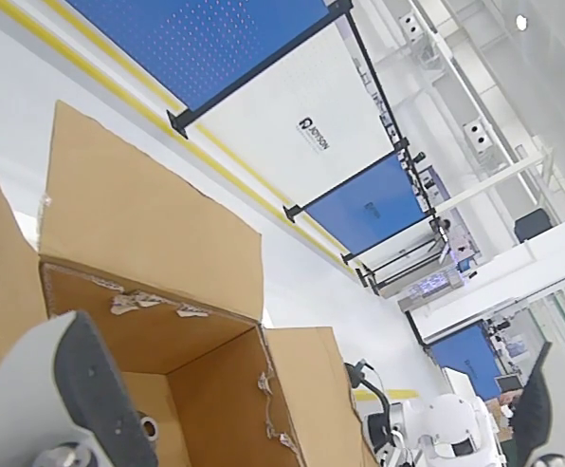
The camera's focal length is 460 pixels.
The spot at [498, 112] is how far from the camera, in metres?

Somewhere near 7.482 m.

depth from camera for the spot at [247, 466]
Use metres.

Approximately 0.505 m.

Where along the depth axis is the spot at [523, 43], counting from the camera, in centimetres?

762.1 cm, roughly.

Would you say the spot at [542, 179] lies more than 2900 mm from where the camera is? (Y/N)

Y

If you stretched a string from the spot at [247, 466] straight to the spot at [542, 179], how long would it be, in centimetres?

~741.7 cm

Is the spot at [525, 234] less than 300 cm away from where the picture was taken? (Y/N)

N

